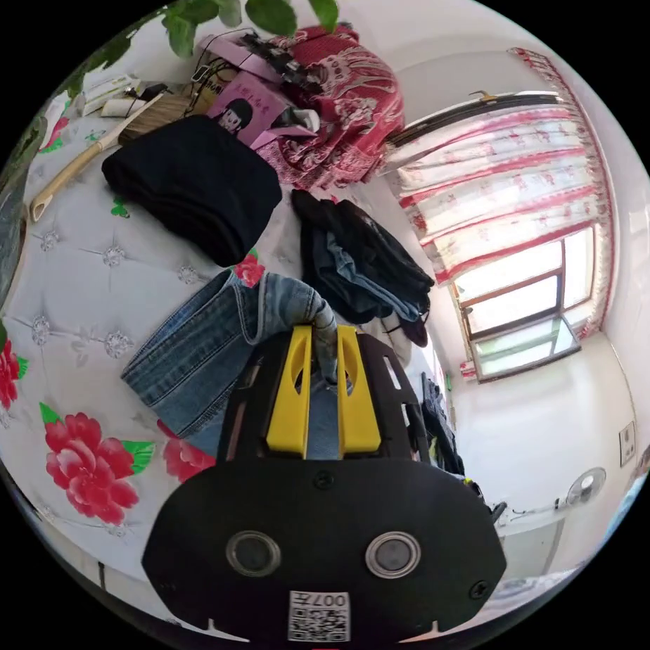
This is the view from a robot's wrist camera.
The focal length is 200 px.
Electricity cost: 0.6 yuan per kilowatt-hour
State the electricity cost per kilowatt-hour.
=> 0.6 yuan
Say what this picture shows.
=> A black gripper with yellow fingers is handling blue denim on a flower-patterned surface, with other folded clothes nearby.
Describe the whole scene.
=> A fisheye view shows a room where folded dark clothes and blue denim lie on a white surface printed with red flowers. A black gripper with yellow fingers reaches in from the bottom, and a red patterned cloth and a pink box sit at the back. On the right are an open window with a floral curtain, a white wall and a small fan.
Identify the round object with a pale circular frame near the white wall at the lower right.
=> It is a small fan.
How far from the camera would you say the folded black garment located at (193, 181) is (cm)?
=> Approximately 21.5 centimetres.
